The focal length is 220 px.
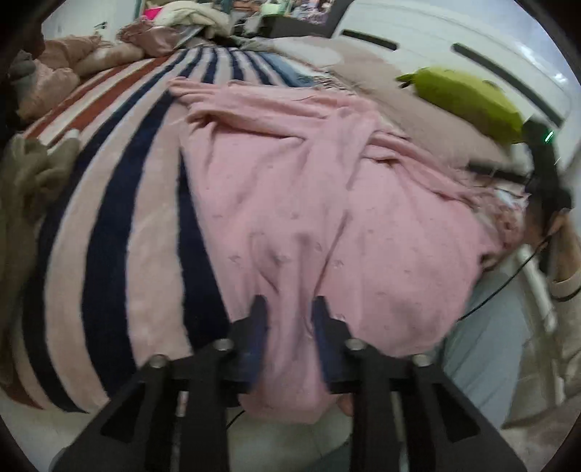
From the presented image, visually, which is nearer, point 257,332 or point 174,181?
point 257,332

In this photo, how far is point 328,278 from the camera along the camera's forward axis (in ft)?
0.460

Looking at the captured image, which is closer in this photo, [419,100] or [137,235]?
[137,235]

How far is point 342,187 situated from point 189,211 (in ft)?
0.438

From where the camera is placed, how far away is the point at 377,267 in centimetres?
15.4

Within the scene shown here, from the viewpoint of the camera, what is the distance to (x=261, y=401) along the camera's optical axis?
97 mm

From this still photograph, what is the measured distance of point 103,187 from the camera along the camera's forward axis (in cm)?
13.8

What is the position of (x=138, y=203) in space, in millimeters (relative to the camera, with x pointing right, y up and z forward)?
(-114, 32, 138)

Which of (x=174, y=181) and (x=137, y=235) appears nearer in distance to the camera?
(x=137, y=235)

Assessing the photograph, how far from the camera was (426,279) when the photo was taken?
162 mm

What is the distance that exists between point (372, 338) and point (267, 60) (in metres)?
0.976

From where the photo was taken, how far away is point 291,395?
0.330 feet

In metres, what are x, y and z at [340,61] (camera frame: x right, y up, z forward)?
(0.203, 0.741, 0.648)

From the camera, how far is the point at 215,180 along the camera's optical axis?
16.4 centimetres

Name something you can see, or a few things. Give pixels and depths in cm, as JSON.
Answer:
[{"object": "pink garment", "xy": [327, 203], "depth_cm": 17.9}, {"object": "striped blanket", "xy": [120, 225], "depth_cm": 12.3}]

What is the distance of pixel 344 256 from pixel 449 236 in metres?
0.147

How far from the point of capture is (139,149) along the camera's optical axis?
0.580ft

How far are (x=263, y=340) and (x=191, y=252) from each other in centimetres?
7.2
